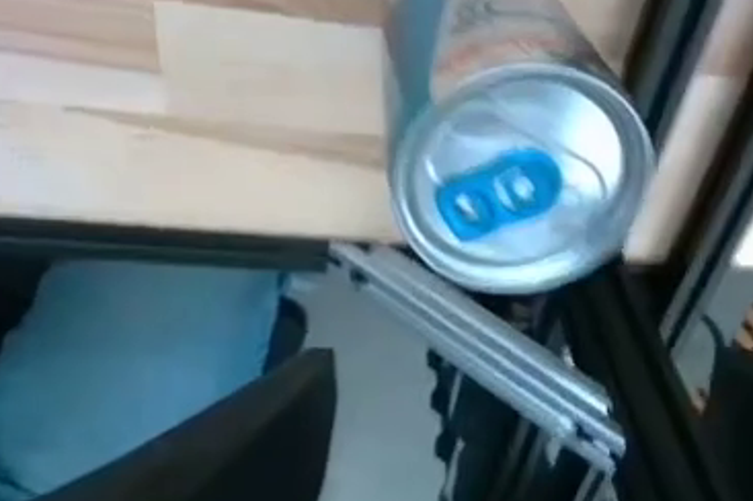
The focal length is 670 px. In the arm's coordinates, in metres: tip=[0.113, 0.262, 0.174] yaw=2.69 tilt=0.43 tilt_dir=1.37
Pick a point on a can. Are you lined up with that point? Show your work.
Can: pixel (522, 159)
Going straight down, the gripper lands at: (503, 228)
Offset right in the picture ≈ 0.004 m
Offset up in the picture ≈ 0.015 m
Picture right, in the arm's axes = (cos(yaw), sin(yaw)) = (cos(2.69), sin(2.69)) = (-0.900, 0.436)
Picture up, in the arm's axes = (-sin(yaw), cos(yaw)) = (-0.436, -0.900)
Move = offset right × picture right + offset up × picture up = 0.004 × (-0.900, 0.436) + 0.015 × (-0.436, -0.900) = (-0.010, -0.012) m
New position = tip + move = (0.113, 0.262) + (-0.010, -0.012) = (0.103, 0.250) m
Distance to move = √((-0.010)² + (-0.012)²) = 0.016 m
Lined up (within 0.02 m)? 0.016 < 0.02, so yes
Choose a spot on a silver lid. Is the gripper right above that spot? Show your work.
Silver lid: pixel (540, 111)
Going straight down, the gripper lands at: (503, 228)
Offset right in the picture ≈ 0.007 m
Offset up in the picture ≈ 0.024 m
Picture right, in the arm's axes = (cos(yaw), sin(yaw)) = (cos(2.69), sin(2.69)) = (-0.900, 0.436)
Picture up, in the arm's axes = (-sin(yaw), cos(yaw)) = (-0.436, -0.900)
Move = offset right × picture right + offset up × picture up = 0.007 × (-0.900, 0.436) + 0.024 × (-0.436, -0.900) = (-0.017, -0.019) m
New position = tip + move = (0.113, 0.262) + (-0.017, -0.019) = (0.096, 0.243) m
Distance to move = √((-0.017)² + (-0.019)²) = 0.025 m
Lined up (within 0.02 m)? 0.025 ≥ 0.02, so no
